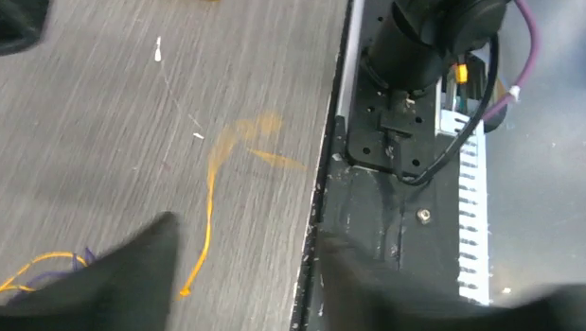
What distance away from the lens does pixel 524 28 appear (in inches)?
17.02

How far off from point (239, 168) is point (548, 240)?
246 millimetres

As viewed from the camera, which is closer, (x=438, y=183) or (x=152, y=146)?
(x=152, y=146)

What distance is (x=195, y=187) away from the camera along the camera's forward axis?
29.6 centimetres

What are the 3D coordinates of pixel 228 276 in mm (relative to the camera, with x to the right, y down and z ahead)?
(-44, 76, 274)

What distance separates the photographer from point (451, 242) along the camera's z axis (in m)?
0.312

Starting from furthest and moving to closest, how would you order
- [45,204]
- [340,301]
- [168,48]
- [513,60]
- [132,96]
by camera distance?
[513,60] > [168,48] > [132,96] > [45,204] > [340,301]

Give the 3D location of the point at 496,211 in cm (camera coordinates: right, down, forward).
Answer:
(15.8, 3.6, 33.3)

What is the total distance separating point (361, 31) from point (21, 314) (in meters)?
0.374

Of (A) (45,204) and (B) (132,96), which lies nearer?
(A) (45,204)

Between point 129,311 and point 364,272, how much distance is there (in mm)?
53

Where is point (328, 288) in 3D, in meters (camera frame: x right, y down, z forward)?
(0.011, 0.038, 0.126)

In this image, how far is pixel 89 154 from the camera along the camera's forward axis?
291 millimetres

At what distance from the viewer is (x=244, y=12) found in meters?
0.376

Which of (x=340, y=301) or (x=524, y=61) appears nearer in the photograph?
(x=340, y=301)

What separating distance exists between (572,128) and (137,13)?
1.305ft

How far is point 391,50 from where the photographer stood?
32.5 cm

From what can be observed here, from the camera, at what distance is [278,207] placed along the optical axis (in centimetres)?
30.2

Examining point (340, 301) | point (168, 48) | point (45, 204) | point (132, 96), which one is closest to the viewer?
point (340, 301)

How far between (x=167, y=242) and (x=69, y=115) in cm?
23.0

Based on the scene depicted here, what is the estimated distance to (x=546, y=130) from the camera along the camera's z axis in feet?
1.239

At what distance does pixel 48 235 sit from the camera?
26.1 cm

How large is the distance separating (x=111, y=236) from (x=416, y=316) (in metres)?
0.253
